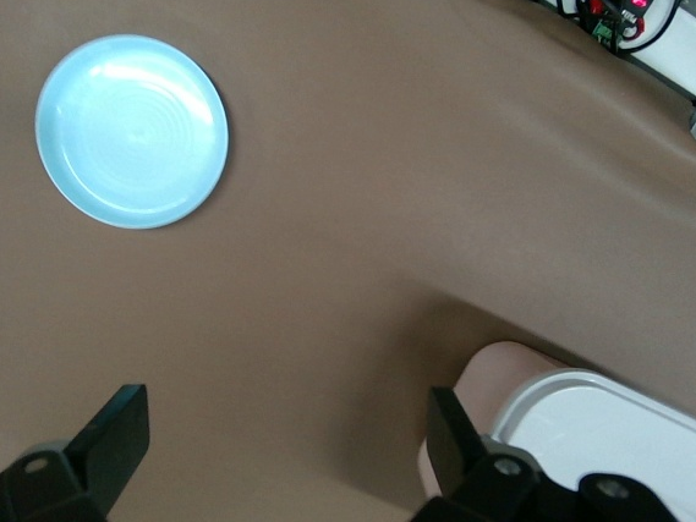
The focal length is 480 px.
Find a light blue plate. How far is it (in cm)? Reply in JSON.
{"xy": [132, 133], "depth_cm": 47.7}
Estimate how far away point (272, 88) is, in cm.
48.2
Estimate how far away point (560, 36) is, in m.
0.490
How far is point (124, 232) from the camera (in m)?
0.494
